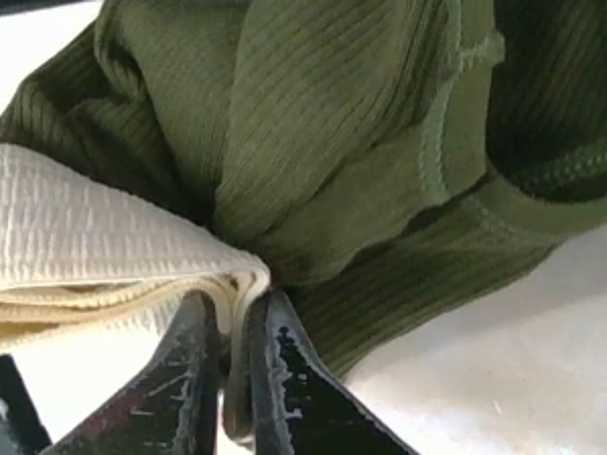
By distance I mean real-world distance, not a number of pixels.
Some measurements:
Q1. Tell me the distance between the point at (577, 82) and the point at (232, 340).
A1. 6.2 cm.

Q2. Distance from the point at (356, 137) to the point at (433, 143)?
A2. 1.3 cm.

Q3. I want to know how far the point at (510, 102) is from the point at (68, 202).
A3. 7.0 cm.

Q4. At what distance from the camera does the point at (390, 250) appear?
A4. 13.9 cm.

